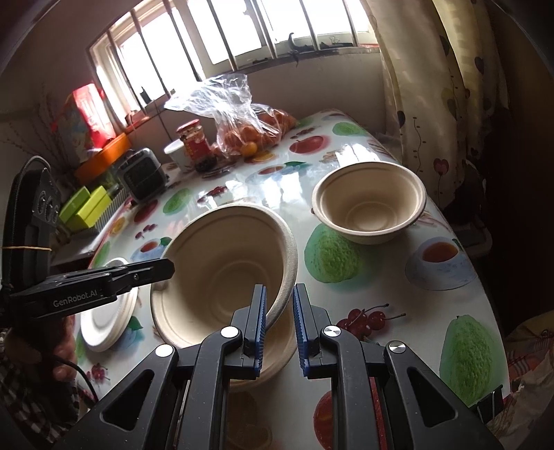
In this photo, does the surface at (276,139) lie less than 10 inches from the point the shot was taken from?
no
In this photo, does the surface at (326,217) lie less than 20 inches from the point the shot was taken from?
yes
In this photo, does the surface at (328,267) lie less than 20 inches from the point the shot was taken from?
yes
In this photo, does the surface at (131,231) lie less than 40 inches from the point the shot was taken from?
yes
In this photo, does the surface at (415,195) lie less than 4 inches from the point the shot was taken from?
no
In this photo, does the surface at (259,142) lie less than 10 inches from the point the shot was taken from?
no
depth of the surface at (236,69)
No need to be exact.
22 inches
